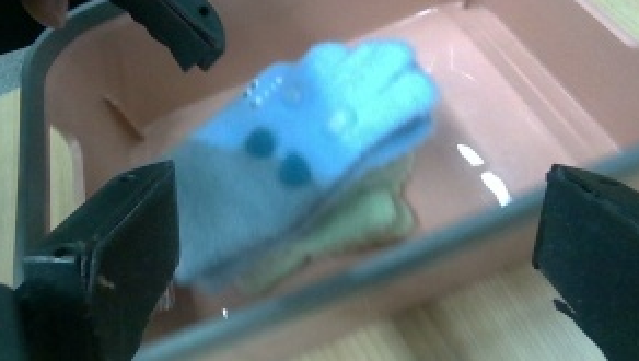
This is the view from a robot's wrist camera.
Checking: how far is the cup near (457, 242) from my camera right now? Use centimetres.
Not in view.

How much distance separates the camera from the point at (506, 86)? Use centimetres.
27.2 cm.

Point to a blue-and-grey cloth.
(305, 154)

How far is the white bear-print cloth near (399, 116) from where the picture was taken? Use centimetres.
No white bear-print cloth in this image.

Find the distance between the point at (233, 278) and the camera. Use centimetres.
17.9 cm.

